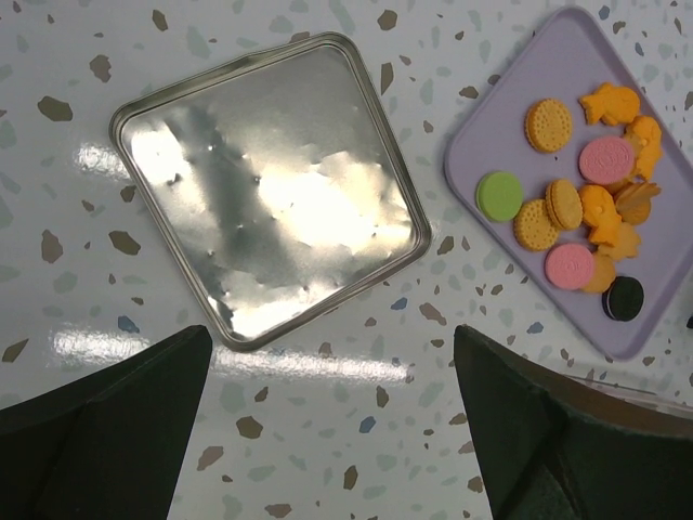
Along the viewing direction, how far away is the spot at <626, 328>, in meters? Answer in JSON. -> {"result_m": 0.440}
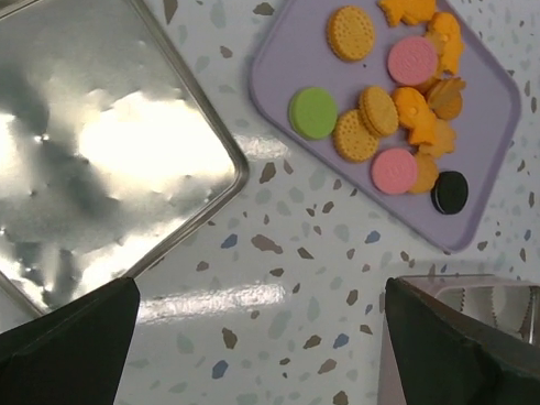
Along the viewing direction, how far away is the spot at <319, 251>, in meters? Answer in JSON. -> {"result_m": 0.385}
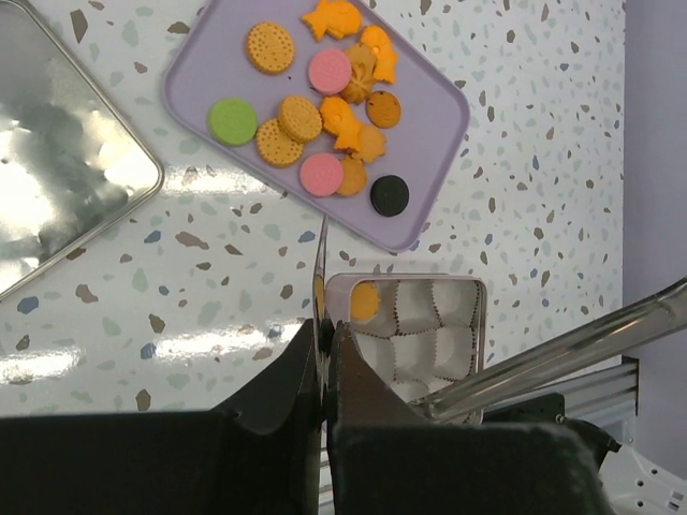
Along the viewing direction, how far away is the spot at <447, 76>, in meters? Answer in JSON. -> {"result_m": 0.512}
